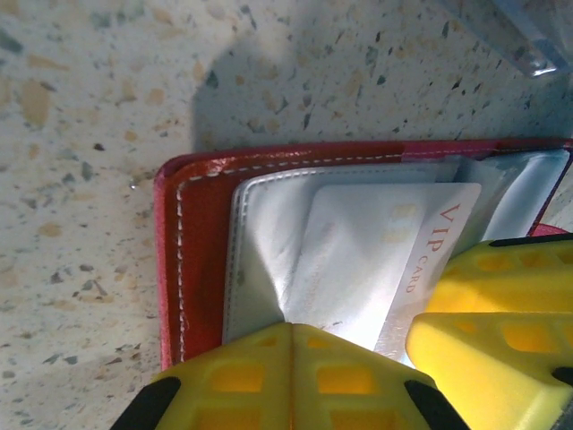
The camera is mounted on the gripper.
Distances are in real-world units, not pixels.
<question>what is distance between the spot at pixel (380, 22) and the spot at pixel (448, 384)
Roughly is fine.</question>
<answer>roughly 9 cm</answer>
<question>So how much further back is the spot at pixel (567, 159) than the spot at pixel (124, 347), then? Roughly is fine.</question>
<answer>roughly 5 cm</answer>
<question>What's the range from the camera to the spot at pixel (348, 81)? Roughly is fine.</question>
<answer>roughly 7 cm</answer>
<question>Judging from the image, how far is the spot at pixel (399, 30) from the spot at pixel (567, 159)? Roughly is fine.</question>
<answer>roughly 10 cm</answer>
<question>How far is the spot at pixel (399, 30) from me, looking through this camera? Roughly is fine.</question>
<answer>roughly 7 cm</answer>
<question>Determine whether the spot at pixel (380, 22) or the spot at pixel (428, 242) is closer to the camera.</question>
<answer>the spot at pixel (380, 22)</answer>
